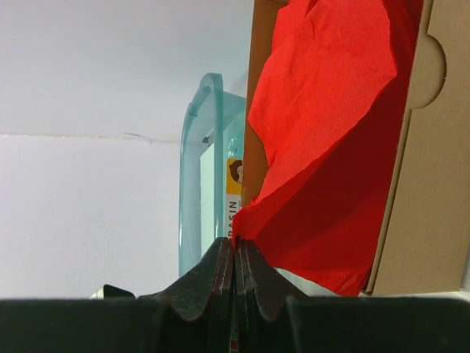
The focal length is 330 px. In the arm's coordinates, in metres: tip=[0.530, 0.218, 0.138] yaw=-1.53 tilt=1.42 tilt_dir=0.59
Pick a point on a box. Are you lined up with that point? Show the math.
Box: at (457, 83)
Spot straight below the gripper: (372, 241)
Offset right in the picture ~ 0.044 m
Offset up in the picture ~ 0.068 m
Picture right, in the arm's axes = (cos(yaw), sin(yaw)) = (cos(-1.53), sin(-1.53)) = (0.041, -0.999)
Picture up, in the arm's axes = (-sin(yaw), cos(yaw)) = (0.999, 0.041)
Move = offset right * picture right + offset up * picture up = 0.044 * (0.041, -0.999) + 0.068 * (0.999, 0.041) = (0.070, -0.041) m
Target = tip + move = (0.530, 0.218) + (0.070, -0.041) = (0.600, 0.177) m
Distance to move = sqrt(0.070**2 + (-0.041)**2) = 0.081 m
Lined up (within 0.02 m)? 0.081 >= 0.02, so no
